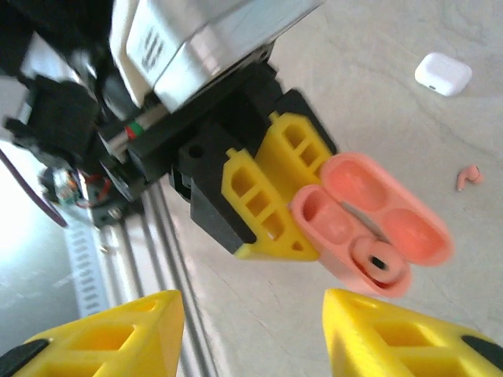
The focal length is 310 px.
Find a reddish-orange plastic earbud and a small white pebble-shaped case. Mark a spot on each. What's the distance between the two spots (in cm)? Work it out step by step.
Reddish-orange plastic earbud: at (470, 173), depth ≈ 35.0 cm
Small white pebble-shaped case: at (442, 74), depth ≈ 37.5 cm
Offset in the image plane ≈ 12.4 cm
Depth offset = 37.5 − 35.0 = 2.5 cm
Distance = √(offset in the image plane² + depth offset²) = √(12.4² + 2.5²) = 12.6 cm
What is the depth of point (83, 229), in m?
0.42
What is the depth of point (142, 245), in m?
0.40
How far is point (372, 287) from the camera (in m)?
0.13
